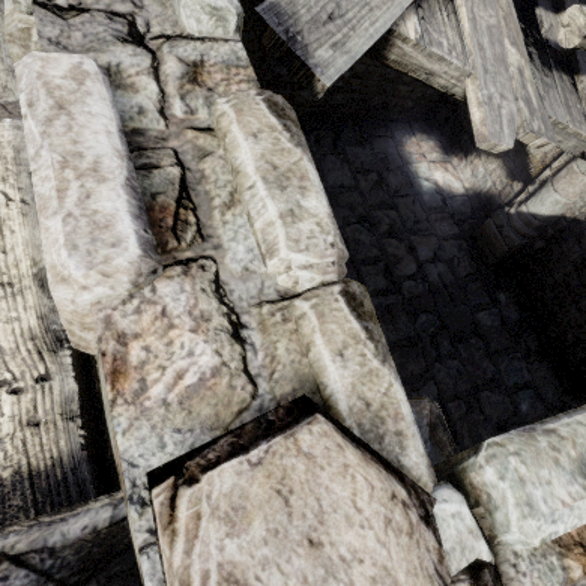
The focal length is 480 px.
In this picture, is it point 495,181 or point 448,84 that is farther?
point 495,181

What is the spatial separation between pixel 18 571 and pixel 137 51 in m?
1.43

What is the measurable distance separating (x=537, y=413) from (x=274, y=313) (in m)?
10.2

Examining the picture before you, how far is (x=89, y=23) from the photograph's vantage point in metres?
1.61

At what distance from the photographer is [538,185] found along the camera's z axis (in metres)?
10.2

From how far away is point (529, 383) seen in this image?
391 inches

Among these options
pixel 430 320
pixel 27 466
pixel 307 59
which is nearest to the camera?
pixel 27 466

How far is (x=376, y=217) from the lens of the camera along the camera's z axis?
1123cm

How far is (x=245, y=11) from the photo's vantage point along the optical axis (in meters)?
9.56

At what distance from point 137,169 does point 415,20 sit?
3297 mm

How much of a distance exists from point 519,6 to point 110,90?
216 inches

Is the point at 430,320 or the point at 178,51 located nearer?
the point at 178,51

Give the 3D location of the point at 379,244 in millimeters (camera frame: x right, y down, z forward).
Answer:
(2035, -1105, 10835)

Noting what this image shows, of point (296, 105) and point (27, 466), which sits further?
point (296, 105)

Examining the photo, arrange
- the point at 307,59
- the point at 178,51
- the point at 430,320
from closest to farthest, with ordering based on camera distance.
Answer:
the point at 178,51, the point at 307,59, the point at 430,320

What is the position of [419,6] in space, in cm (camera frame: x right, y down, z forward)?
(105, -232, 385)

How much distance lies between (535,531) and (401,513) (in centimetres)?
33

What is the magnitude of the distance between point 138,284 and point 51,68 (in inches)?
25.5

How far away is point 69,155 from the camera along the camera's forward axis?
4.08ft

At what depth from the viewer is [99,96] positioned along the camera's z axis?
1369 mm

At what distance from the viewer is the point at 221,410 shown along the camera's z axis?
1.09 m

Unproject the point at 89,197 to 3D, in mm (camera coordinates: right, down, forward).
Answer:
(-453, -217, 1197)

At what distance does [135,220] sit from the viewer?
121 centimetres
